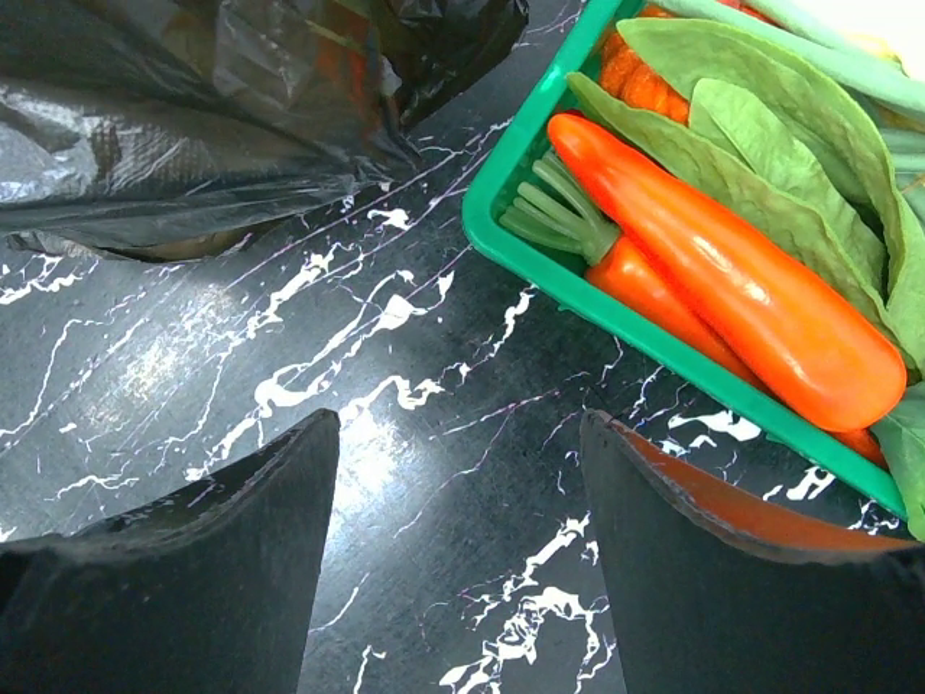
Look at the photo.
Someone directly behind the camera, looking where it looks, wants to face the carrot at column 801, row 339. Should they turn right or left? Right
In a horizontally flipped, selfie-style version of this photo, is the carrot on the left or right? Left
